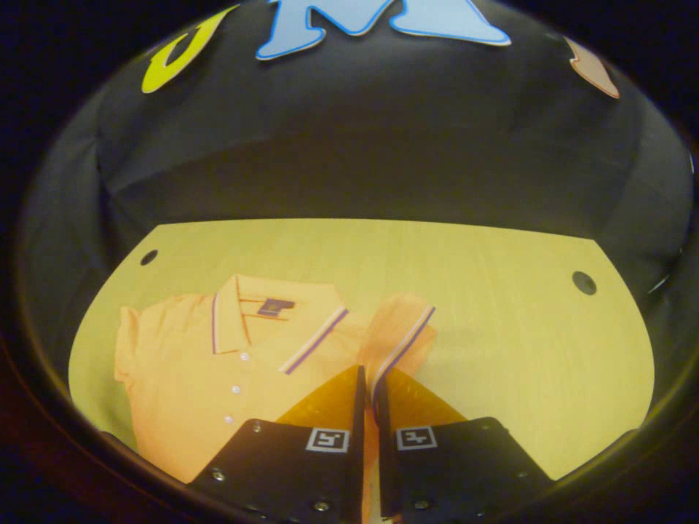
Need depth of the wooden table at pixel (499, 349) from the camera.
194 millimeters.
Please tell me the depth of the orange polo shirt at pixel (194, 378) as seen from the camera.
189 millimeters.
Need depth of point (292, 288) from the camera.
294 millimeters.
Which one is farther, camera-wise: point (492, 145) or point (411, 235)?
Point (411, 235).
How far away does point (409, 270) sit from the point where this was shot?
312 millimeters.
